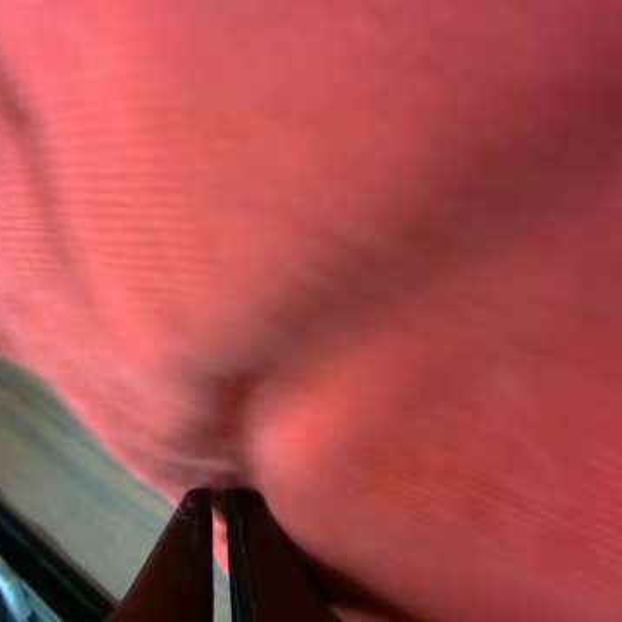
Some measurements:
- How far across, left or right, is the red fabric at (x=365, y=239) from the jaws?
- Close to 1.9 cm to the right.
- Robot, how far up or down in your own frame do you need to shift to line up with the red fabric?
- 4.8 cm up.
